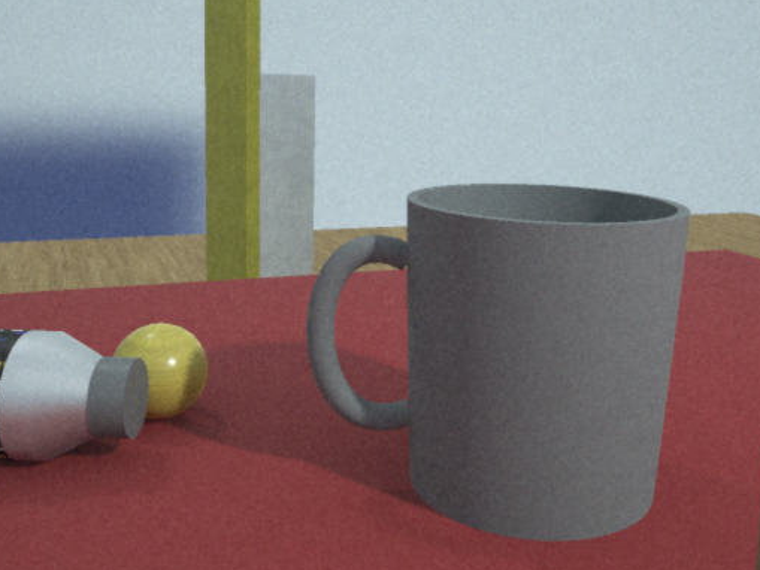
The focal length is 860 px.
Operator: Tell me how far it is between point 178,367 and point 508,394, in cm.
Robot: 14.8 cm
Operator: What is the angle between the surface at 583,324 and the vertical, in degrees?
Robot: 2°
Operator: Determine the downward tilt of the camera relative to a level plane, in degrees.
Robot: 14°
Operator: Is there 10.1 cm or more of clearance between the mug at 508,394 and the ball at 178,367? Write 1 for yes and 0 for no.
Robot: 0
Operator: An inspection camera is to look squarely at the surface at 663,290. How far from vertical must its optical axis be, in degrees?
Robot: 88°
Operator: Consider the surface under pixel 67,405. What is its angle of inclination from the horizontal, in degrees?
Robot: 81°
